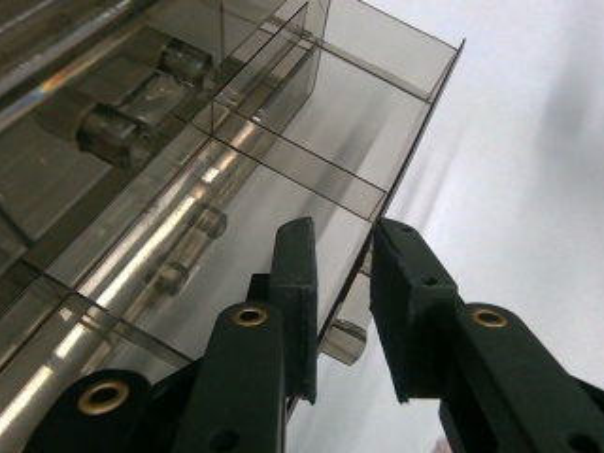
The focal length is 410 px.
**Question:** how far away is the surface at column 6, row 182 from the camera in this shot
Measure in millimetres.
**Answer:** Close to 71 mm.

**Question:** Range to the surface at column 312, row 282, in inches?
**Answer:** Around 3.0 in.

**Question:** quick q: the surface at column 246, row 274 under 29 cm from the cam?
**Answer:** yes

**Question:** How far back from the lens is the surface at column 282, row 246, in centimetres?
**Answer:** About 9.1 cm from the camera.

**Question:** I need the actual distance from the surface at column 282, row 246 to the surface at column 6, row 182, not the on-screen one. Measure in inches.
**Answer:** Close to 2.1 in.

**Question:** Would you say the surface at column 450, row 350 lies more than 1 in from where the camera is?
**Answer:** yes

